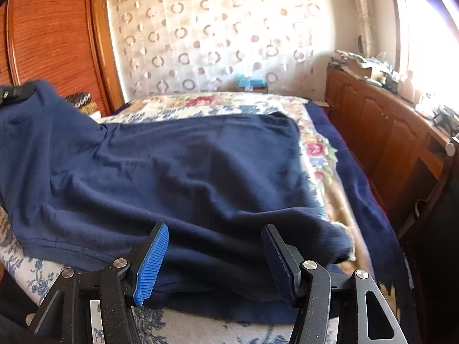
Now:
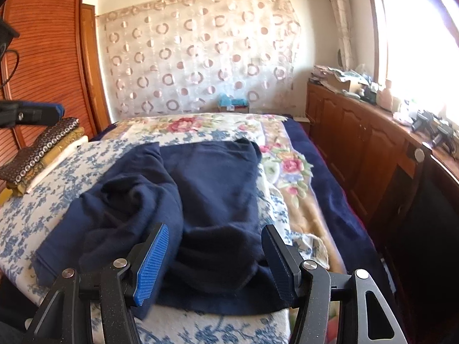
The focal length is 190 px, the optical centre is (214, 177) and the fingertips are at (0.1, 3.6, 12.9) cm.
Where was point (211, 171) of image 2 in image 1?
[250, 145]
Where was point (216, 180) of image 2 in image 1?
[257, 155]
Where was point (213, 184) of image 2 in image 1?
[254, 159]
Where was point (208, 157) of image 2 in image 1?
[243, 130]
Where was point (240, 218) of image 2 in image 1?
[295, 201]
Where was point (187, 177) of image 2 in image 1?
[222, 150]
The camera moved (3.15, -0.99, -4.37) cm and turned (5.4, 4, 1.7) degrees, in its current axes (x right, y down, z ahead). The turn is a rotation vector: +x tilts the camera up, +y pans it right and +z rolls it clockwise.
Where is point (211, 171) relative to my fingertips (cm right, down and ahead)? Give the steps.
In image 1: (250, 145)
Lens distortion: small
Without the rotation = (250, 145) rotated by (-5.4, -4, -1.7) degrees = (235, 163)
Shift in x = 235 - 211 = 24 px
Pixels from centre = 235 - 214 = 21 px
Depth = (focal length * move right - pixels from centre * move ahead) / shift = (190 * 3.15 - 21 * (-4.37)) / 24 = (598.5 - (-91.77)) / 24 = 690.27 / 24 = 28.8 cm
Right of the camera = (x - centre x) * depth / focal length = (211 - 214) * 28.8 / 190 = -0.5 cm
Down from the camera = (y - centre y) * depth / focal length = (171 - 177) * 28.8 / 190 = -0.9 cm
From the fingertips = (right, down, depth) - fingertips = (-0.5, -0.9, 28.8) - (0.1, 3.6, 12.9) = (-0.6, -4.5, 15.9) cm
If I closed now, would that point be between the fingertips? no
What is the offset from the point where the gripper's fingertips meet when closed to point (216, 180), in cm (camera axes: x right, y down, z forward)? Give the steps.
In image 1: (257, 155)
Lens distortion: small
Without the rotation = (257, 155) rotated by (-5.4, -4, -1.7) degrees = (243, 172)
Shift in x = 243 - 216 = 27 px
Pixels from centre = 243 - 214 = 29 px
Depth = (focal length * move right - pixels from centre * move ahead) / shift = (190 * 3.15 - 29 * (-4.37)) / 27 = (598.5 - (-126.73)) / 27 = 725.23 / 27 = 26.9 cm
Right of the camera = (x - centre x) * depth / focal length = (216 - 214) * 26.9 / 190 = 0.3 cm
Down from the camera = (y - centre y) * depth / focal length = (180 - 177) * 26.9 / 190 = 0.4 cm
From the fingertips = (right, down, depth) - fingertips = (0.3, 0.4, 26.9) - (0.1, 3.6, 12.9) = (0.2, -3.2, 14.0) cm
If I closed now, would that point be between the fingertips? no
